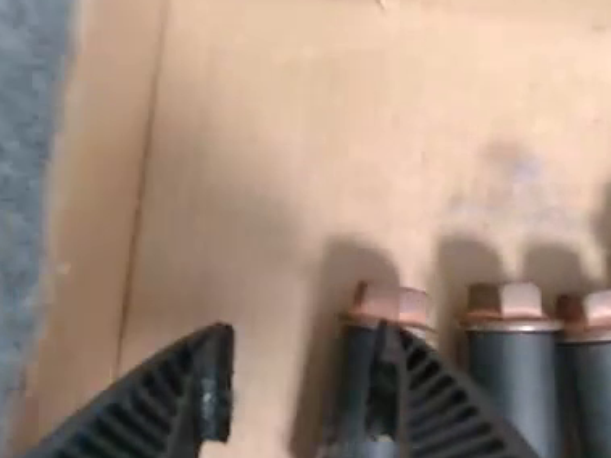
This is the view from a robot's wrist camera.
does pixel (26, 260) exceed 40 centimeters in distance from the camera no
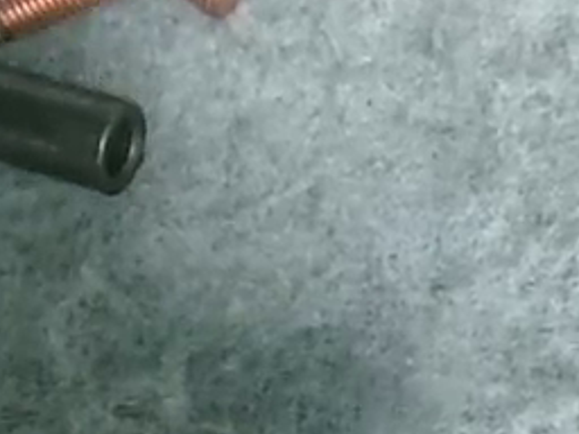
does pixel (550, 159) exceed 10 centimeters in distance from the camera yes
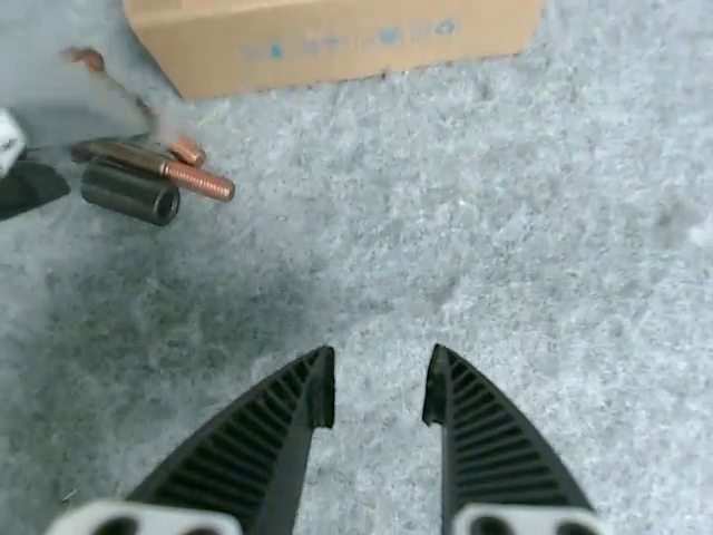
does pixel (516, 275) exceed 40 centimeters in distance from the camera no
